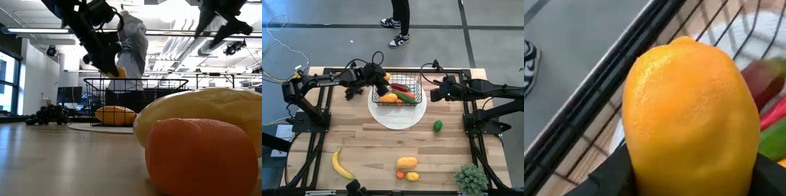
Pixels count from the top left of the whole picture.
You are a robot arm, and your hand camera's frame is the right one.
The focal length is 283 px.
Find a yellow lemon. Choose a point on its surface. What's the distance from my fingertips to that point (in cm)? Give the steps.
Where the fingertips would meet: pixel (691, 156), depth ≈ 11.0 cm
Yellow lemon: pixel (689, 134), depth ≈ 7.6 cm
Forward = object depth - fingertip depth = 7.6 - 11.0 = -3.4 cm
Right of the fingertips ≈ -0.4 cm
Down from the fingertips ≈ -1.2 cm
Straight-line distance = sqrt(forward^2 + right^2 + down^2) = sqrt((-3.4)^2 + (-0.4)^2 + (-1.2)^2) = 3.6 cm
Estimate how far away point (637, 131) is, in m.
0.080
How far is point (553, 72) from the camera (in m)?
1.402
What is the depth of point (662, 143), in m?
0.077
